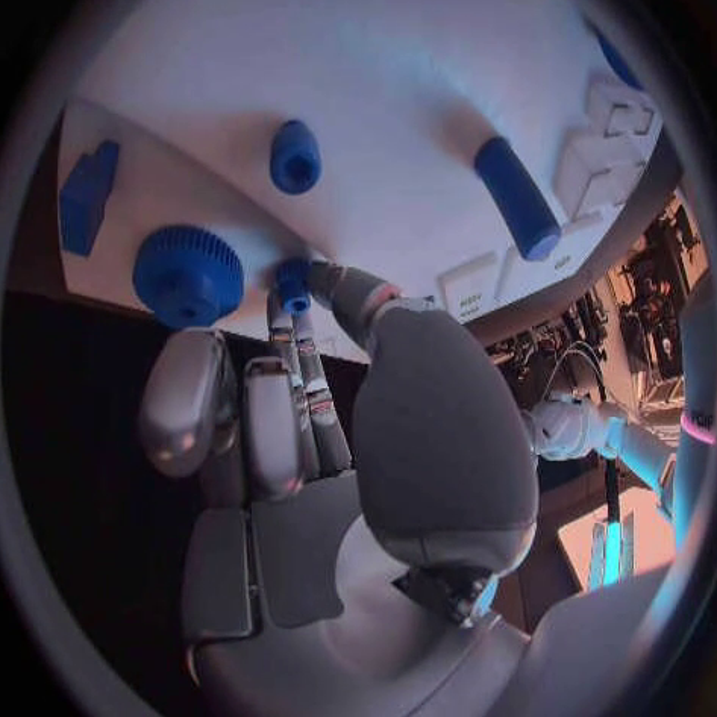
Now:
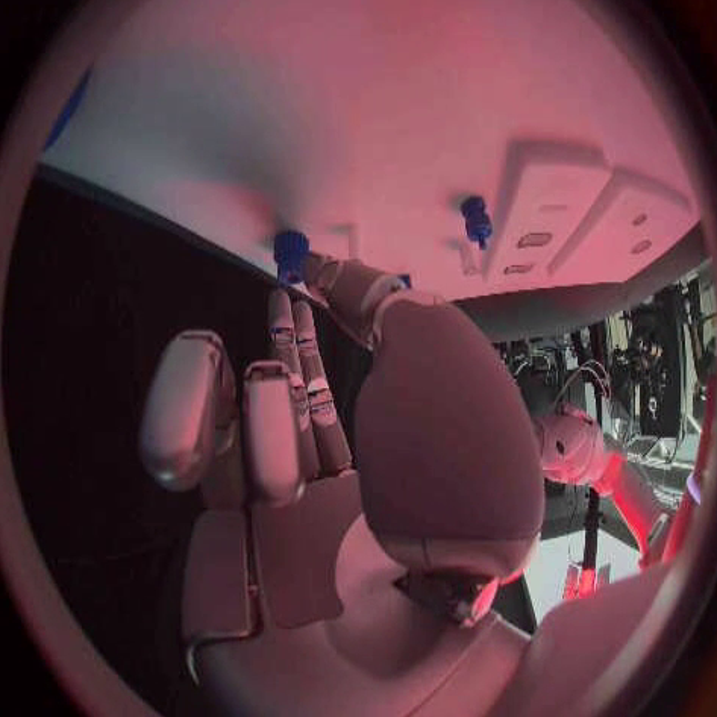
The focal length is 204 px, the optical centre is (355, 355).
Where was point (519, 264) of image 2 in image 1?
[469, 309]
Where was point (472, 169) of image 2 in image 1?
[419, 291]
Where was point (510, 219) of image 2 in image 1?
[448, 300]
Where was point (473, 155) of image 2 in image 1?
[417, 288]
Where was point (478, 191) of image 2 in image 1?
[426, 295]
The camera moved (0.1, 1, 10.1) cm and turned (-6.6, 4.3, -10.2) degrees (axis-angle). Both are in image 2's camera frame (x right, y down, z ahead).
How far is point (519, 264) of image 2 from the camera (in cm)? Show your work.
Match in image 1: (469, 309)
Lens distortion: too large to triangulate
Depth ≈ 11.9 cm
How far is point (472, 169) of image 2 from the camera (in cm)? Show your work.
Match in image 1: (419, 291)
Lens distortion: too large to triangulate
Depth ≈ 6.5 cm
